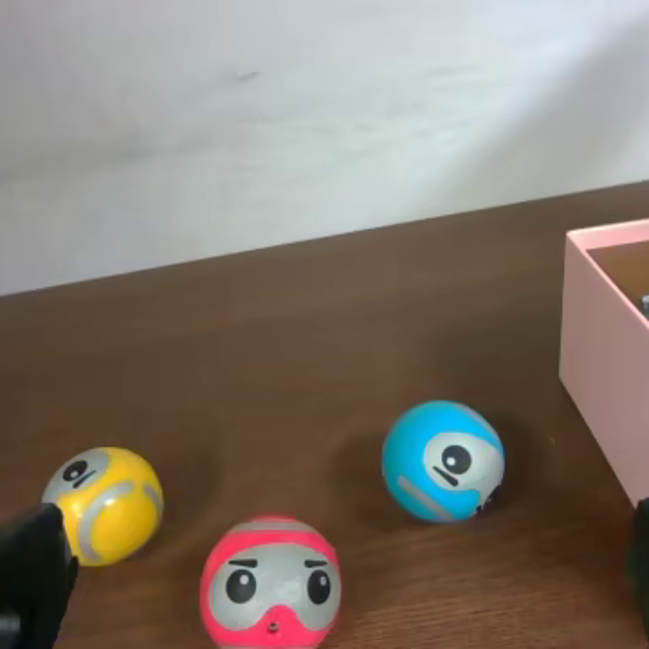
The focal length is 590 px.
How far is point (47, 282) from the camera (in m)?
0.613
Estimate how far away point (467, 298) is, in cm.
47.4
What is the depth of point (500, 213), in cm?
59.8
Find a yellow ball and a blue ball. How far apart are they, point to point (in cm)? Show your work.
Yellow ball: at (103, 489), depth ≈ 27.6 cm
Blue ball: at (444, 453), depth ≈ 26.3 cm
Offset across the image ≈ 16.1 cm
Depth offset = 27.6 − 26.3 = 1.3 cm
Straight-line distance = √(offset across the image² + depth offset²) = √(16.1² + 1.3²) = 16.2 cm
